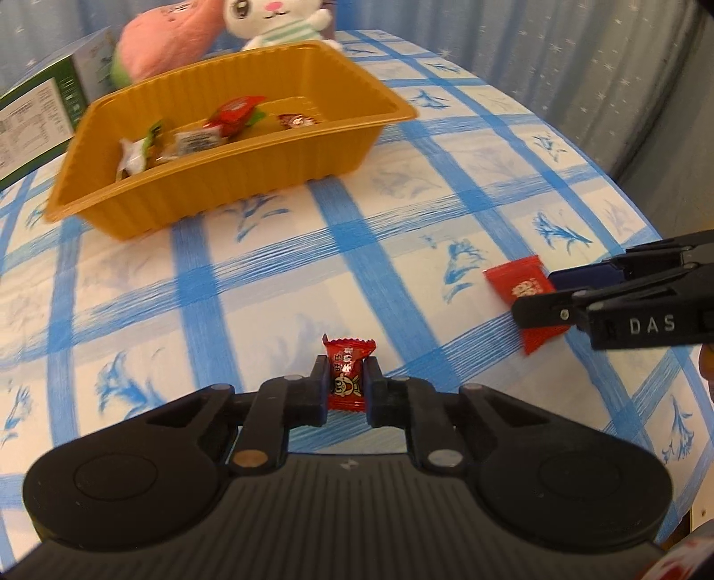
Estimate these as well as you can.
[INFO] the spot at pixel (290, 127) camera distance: 28.7 centimetres
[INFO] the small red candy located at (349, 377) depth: 14.6 centimetres
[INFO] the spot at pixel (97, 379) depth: 16.3 centimetres
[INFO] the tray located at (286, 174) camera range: 23.7 centimetres
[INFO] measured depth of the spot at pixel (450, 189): 27.0 centimetres
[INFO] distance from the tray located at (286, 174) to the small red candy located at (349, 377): 16.0 centimetres
